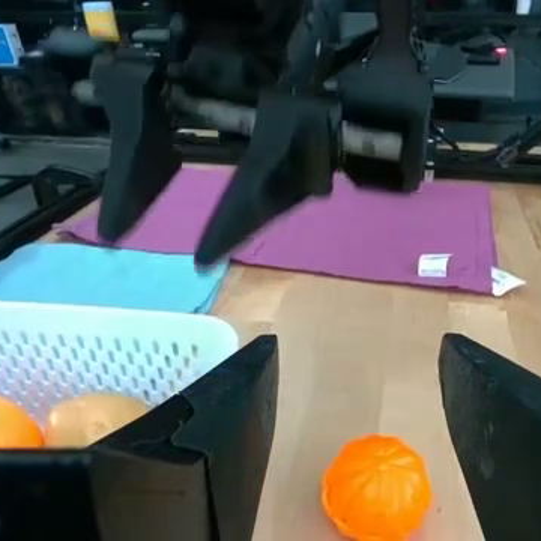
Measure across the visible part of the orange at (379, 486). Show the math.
Physical size ≈ 5.3 cm
Endpoints: (322, 486), (430, 486)
Size in the image = 430 − 322 = 108 px
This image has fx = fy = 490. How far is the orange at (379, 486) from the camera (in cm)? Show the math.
Depth = focal length × physical size ÷ size in the image = 490 × 5.3 ÷ 108 = 24.0 cm
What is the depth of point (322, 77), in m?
0.23
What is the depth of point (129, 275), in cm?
45.1
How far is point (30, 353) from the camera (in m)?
0.28
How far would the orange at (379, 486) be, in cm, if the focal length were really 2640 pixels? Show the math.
Depth = focal length × physical size ÷ size in the image = 2640 × 5.3 ÷ 108 = 129.6 cm
